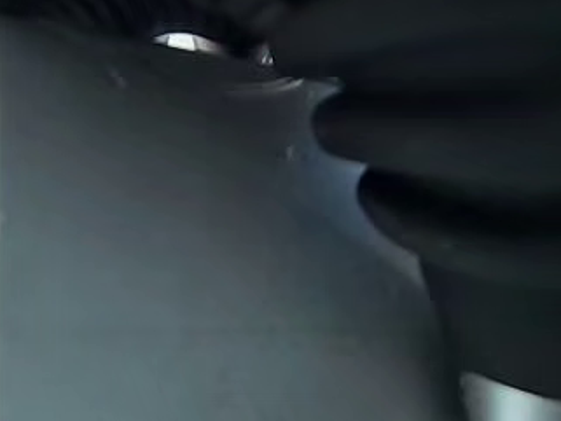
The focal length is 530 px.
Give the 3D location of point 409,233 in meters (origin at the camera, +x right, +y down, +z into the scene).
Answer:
(0.015, 0.003, 0.066)

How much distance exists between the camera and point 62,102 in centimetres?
6.8

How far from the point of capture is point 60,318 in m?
0.06

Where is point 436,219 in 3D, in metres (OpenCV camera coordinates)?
(0.018, 0.001, 0.063)

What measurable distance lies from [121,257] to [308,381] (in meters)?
0.03

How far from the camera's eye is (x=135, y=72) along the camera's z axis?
0.246 ft

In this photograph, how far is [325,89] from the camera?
0.274 ft

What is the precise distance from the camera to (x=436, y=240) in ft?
0.21

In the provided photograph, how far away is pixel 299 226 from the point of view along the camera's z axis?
7.6cm

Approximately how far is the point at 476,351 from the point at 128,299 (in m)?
0.05

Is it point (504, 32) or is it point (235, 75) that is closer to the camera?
point (504, 32)

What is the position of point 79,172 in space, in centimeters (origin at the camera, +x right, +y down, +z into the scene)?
(-2.6, -0.5, 6.7)

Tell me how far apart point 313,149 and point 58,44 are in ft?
0.13

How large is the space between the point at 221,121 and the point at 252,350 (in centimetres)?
3.3

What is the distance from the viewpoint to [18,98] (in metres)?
0.07

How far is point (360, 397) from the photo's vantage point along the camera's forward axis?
0.252 feet

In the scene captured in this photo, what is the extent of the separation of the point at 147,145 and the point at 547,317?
0.05 m

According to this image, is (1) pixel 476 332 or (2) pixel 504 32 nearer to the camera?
(2) pixel 504 32

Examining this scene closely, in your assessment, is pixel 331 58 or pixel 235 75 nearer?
pixel 331 58

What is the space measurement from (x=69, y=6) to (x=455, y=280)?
2.54 inches

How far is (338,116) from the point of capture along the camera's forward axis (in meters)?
0.06
